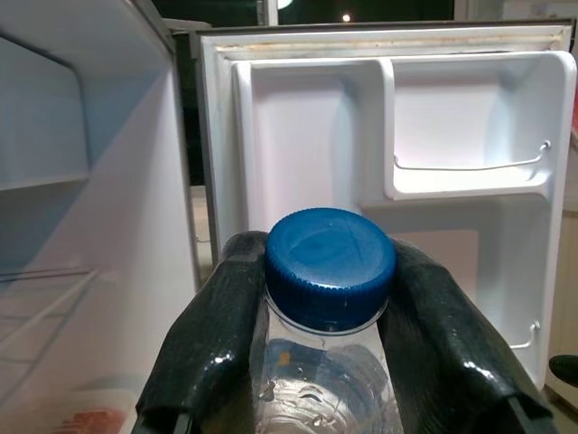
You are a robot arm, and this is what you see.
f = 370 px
> Out of the point at (346, 276) and the point at (144, 28), which one is the farther away?
A. the point at (144, 28) B. the point at (346, 276)
A.
> Estimate how far from the lens the point at (153, 155) is.
A. 0.604 m B. 0.403 m
B.
> How far is it from the point at (390, 353) over to the point at (346, 276)?
0.025 m
> Say how far the point at (341, 311) is from the point at (494, 281).
A. 0.461 m B. 0.974 m C. 0.219 m D. 0.104 m
A.
> The point at (345, 279) or the point at (494, 281): which one is farther away from the camera?
A. the point at (345, 279) B. the point at (494, 281)
B.
> Estimate the distance from the camera to the point at (390, 353).
A. 0.167 m B. 0.042 m C. 0.333 m D. 0.083 m
D.
> what is distance of the point at (341, 311) to the camera
A. 0.154 m B. 0.227 m C. 0.071 m D. 0.105 m
C.
